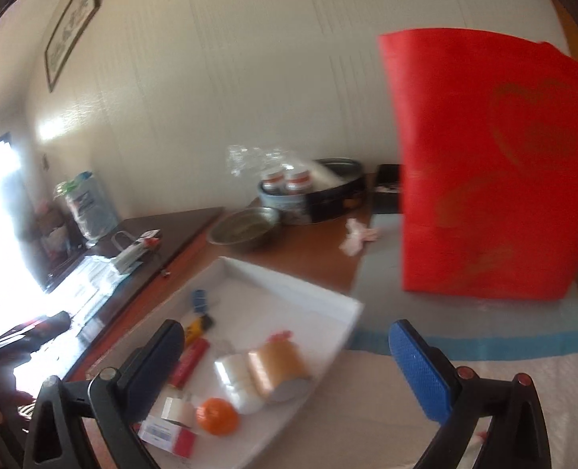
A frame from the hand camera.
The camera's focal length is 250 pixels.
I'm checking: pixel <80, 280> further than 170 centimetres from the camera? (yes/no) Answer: No.
